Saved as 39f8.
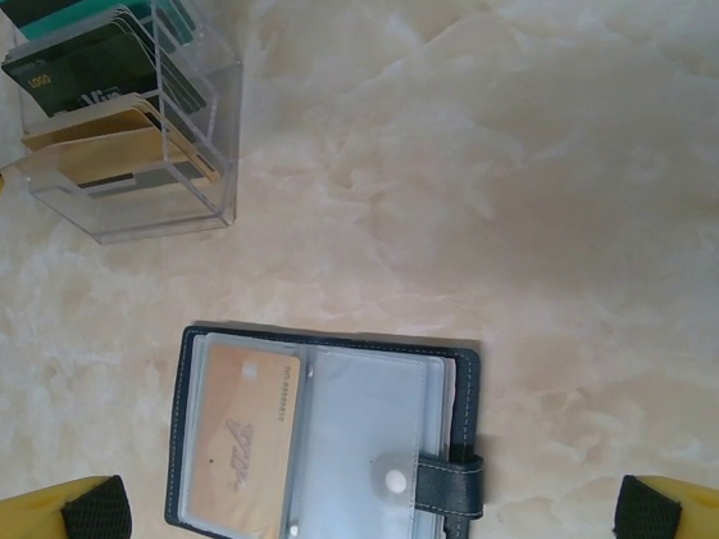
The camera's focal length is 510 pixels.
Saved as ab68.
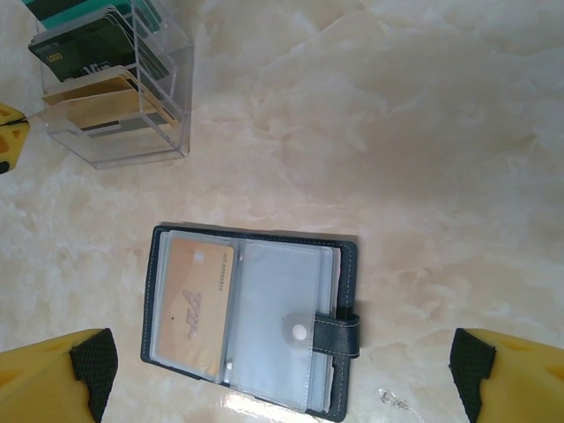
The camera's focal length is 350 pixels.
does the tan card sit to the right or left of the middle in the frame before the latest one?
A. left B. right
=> A.
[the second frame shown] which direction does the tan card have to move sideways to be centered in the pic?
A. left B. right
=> B.
